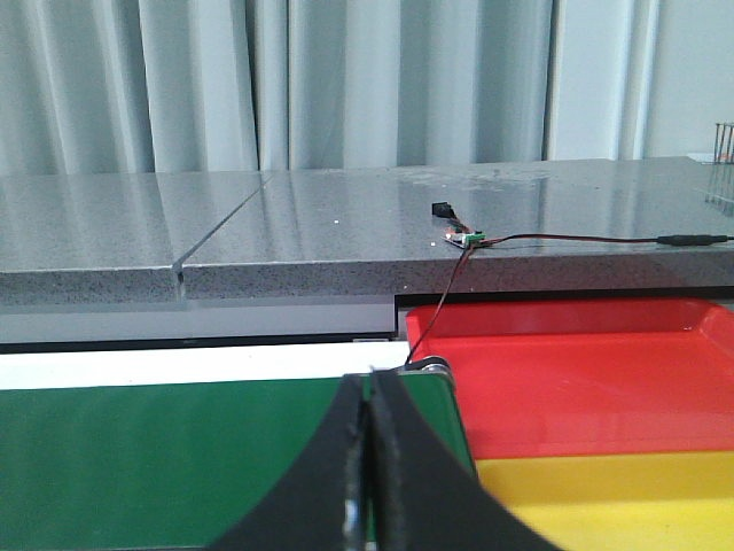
distant one of point (52,274), point (26,173): point (26,173)
nearest to cam (point (201,343)|point (726,82)): point (201,343)
depth separation point (710,435) to point (607,303) (millimeters): 155
